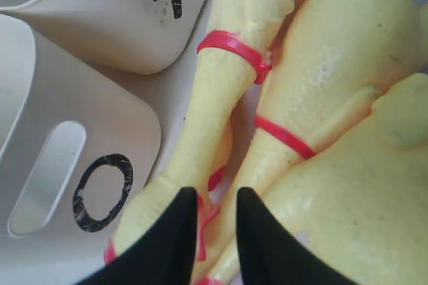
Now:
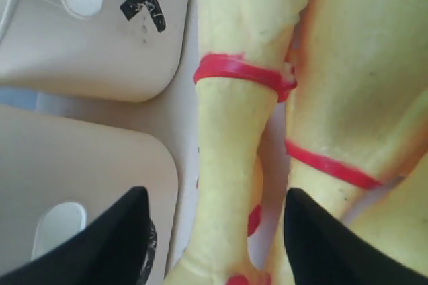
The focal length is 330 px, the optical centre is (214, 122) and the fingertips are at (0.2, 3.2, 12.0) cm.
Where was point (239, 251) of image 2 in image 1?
[202, 176]
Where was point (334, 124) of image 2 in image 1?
[292, 103]
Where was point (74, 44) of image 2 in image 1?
[110, 6]
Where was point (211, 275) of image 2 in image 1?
[177, 188]
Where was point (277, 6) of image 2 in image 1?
[270, 6]
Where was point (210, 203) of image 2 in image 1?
[189, 138]
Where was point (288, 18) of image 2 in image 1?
[275, 16]
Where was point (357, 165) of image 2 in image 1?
[301, 136]
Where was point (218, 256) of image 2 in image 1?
[185, 176]
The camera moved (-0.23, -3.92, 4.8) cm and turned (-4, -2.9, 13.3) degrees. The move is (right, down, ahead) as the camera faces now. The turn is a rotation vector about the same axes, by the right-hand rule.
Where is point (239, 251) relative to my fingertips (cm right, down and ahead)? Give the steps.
In image 1: (202, 176)
Lens distortion: small
Corrected for the turn = (202, 176) rotated by (4, 2.9, -13.3) degrees = (229, 152)
Parallax in y = 152 - 251 = -99 px
Pixels from centre = 152 - 122 = 30 px
Depth = (focal length * move down - pixels from centre * move ahead) / parallax = (330 * (-3.92) - 30 * 4.8) / (-99) = (-1293.6 - 144) / (-99) = -1437.6 / (-99) = 14.5 cm
Right of the camera = (x - centre x) * depth / focal length = (239 - 214) * 14.5 / 330 = 1.1 cm
Down from the camera = (y - centre y) * depth / focal length = (251 - 122) * 14.5 / 330 = 5.7 cm
Offset = (right, down, depth) - fingertips = (1.1, 5.7, 14.5) - (0.2, 3.2, 12.0) = (0.9, 2.5, 2.5) cm
Would the fingertips close on that exact spot? no
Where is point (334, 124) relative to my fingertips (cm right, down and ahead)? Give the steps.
In image 1: (292, 103)
Lens distortion: small
Corrected for the turn = (292, 103) rotated by (4, 2.9, -13.3) degrees = (301, 60)
Parallax in y = 60 - 124 = -64 px
Pixels from centre = 60 - 122 = -62 px
Depth = (focal length * move down - pixels from centre * move ahead) / parallax = (330 * (-3.92) - (-62) * 4.8) / (-64) = (-1293.6 - (-297.6)) / (-64) = -996 / (-64) = 15.6 cm
Right of the camera = (x - centre x) * depth / focal length = (334 - 214) * 15.6 / 330 = 5.7 cm
Down from the camera = (y - centre y) * depth / focal length = (124 - 122) * 15.6 / 330 = 0.1 cm
Offset = (right, down, depth) - fingertips = (5.7, 0.1, 15.6) - (0.2, 3.2, 12.0) = (5.5, -3.1, 3.6) cm
Would the fingertips close on that exact spot? no
